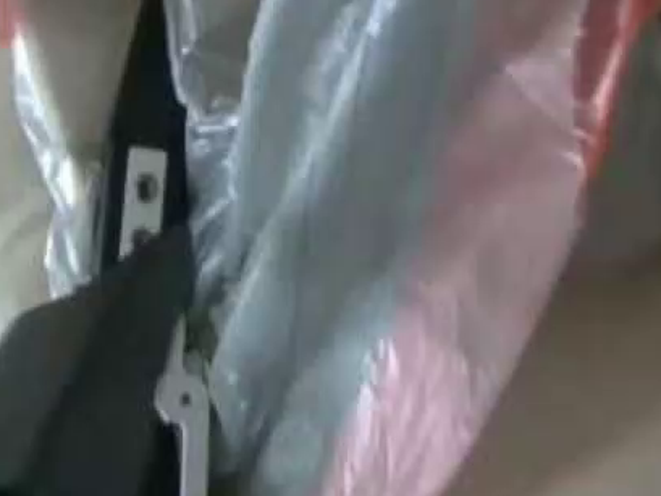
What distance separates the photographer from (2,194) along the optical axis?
413 millimetres

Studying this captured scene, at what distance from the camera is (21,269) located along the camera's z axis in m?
0.413

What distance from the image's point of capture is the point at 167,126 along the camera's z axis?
0.185 m

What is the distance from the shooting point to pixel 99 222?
187 millimetres

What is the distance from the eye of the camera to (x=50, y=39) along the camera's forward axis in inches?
7.06

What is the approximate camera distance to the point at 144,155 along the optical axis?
185 millimetres

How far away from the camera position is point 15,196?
1.362 ft

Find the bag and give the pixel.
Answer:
(396, 67)
